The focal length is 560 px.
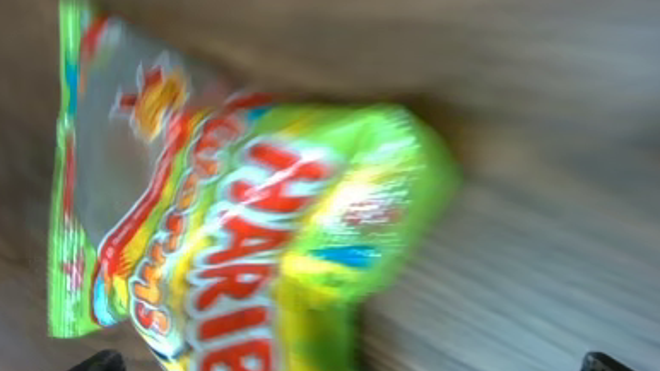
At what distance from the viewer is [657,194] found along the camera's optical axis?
13.1cm

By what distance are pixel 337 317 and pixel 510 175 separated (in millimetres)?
74

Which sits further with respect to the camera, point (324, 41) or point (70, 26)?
point (70, 26)

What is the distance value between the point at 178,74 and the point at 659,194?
0.14 m

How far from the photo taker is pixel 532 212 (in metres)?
0.15

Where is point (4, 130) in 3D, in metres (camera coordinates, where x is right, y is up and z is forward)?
(-0.182, 0.031, 0.315)

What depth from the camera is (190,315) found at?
0.526ft

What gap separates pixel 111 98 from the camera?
0.19 metres

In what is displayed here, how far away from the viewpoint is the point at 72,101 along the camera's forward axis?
212 mm

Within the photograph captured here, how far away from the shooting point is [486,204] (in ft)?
0.52

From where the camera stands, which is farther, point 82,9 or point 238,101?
point 82,9

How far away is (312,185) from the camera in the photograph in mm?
144

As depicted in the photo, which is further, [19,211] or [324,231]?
[19,211]

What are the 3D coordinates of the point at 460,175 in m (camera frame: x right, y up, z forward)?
(0.038, 0.003, 0.159)

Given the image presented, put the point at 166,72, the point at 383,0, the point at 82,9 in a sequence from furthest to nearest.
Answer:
the point at 82,9 → the point at 166,72 → the point at 383,0

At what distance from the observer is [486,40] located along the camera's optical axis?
0.14 metres

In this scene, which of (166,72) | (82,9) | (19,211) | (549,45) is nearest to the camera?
(549,45)

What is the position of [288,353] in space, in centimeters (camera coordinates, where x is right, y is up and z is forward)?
(-1.3, -5.2, 17.3)

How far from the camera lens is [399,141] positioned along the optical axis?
0.426ft

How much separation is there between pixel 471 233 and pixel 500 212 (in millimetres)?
11

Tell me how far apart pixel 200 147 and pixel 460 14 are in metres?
0.08

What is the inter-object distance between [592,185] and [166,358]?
127mm

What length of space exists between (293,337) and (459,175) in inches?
2.82
